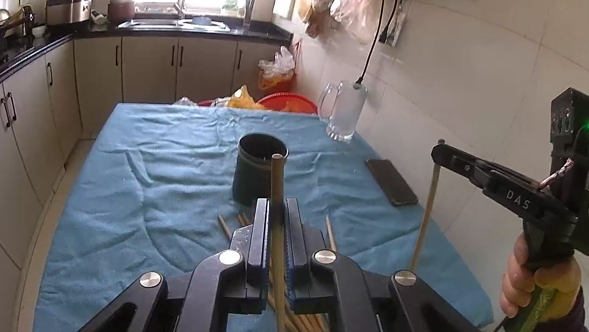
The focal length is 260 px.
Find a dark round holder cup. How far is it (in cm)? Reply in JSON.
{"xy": [259, 172], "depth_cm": 38.9}
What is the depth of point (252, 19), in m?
1.92
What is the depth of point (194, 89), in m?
1.60
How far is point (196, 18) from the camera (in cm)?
159.2
